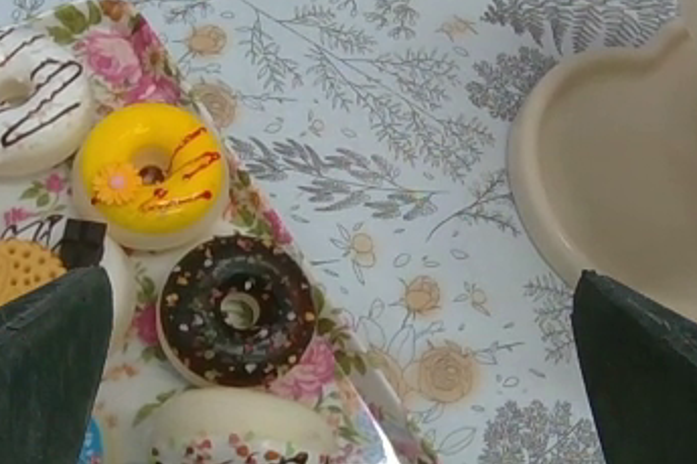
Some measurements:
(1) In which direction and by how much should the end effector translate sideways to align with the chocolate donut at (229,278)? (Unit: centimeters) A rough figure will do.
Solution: Left: 5cm.
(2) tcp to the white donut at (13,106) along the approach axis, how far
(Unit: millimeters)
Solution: 167mm.
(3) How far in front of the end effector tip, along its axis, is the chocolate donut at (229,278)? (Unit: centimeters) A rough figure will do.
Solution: 11cm.
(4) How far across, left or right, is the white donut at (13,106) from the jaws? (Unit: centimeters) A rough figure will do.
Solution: Left: 15cm.
